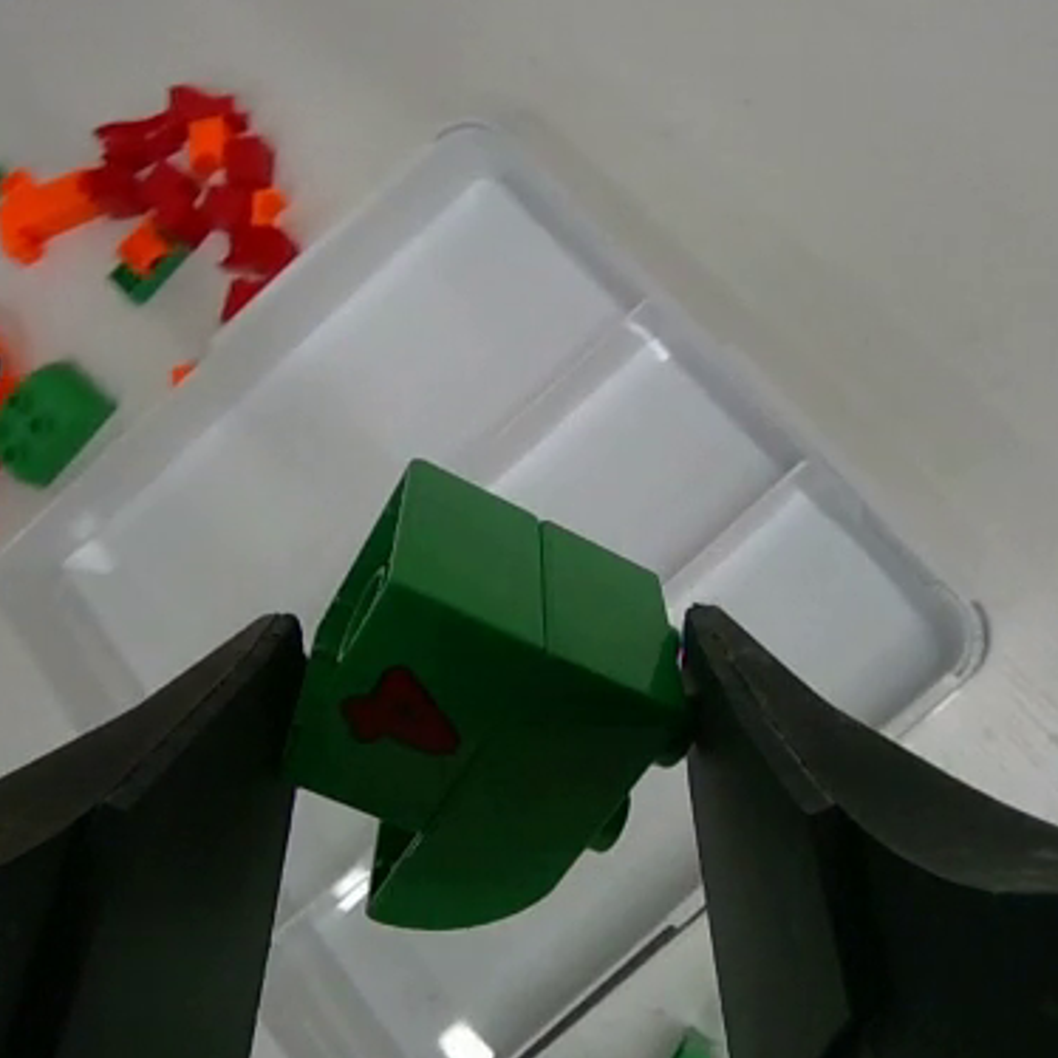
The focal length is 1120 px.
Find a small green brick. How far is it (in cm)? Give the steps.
Pixel: (49, 420)
Edges: (2, 466), (90, 378)
Span in pixels = √((90 - 2)² + (466 - 378)²) = 124 px
True span ≈ 5.1 cm
Depth = focal length · true span / span in pixels = 1120 · 5.1 / 124 = 46.1 cm
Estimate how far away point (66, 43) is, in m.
0.52
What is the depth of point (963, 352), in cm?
40.4
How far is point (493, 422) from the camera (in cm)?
43.1
